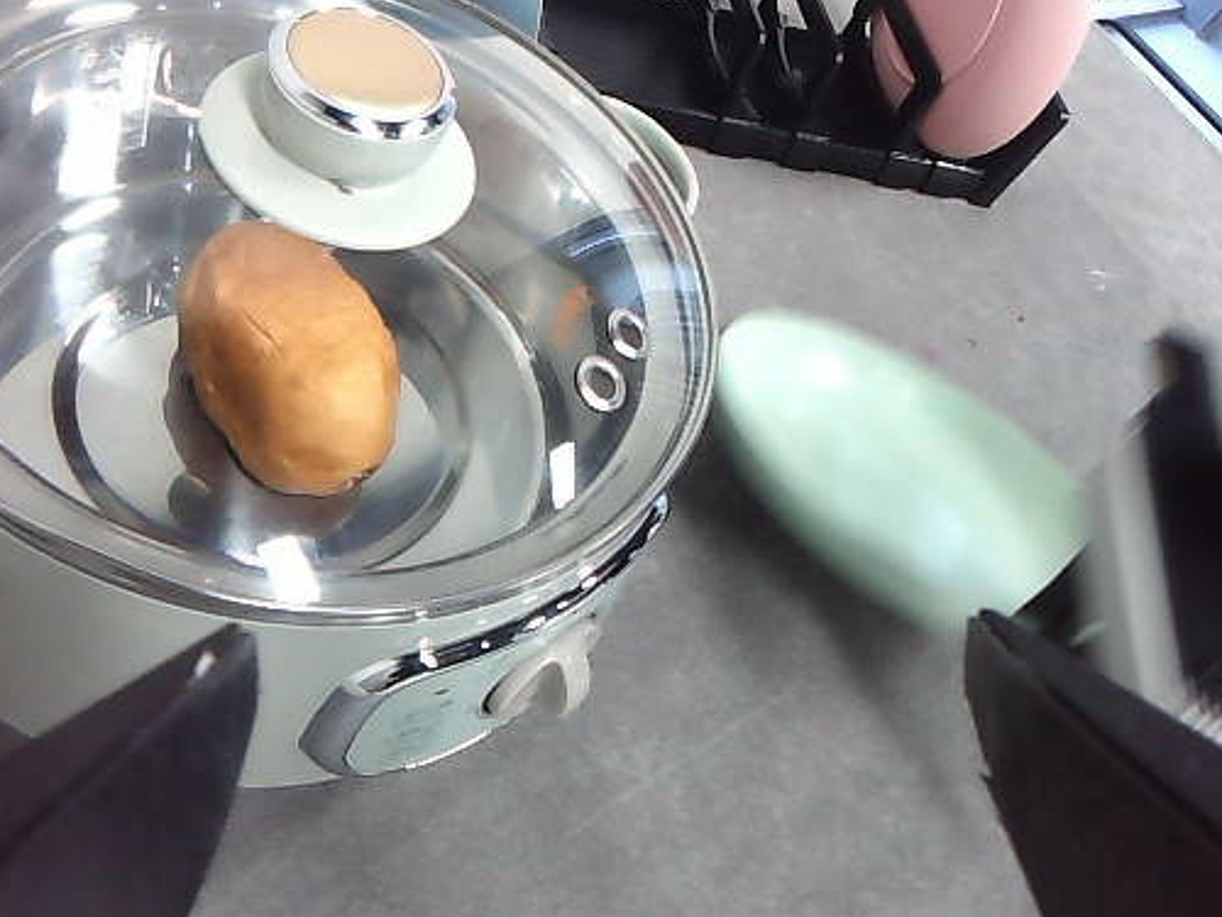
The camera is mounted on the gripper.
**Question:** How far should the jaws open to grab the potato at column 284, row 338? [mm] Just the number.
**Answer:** 62

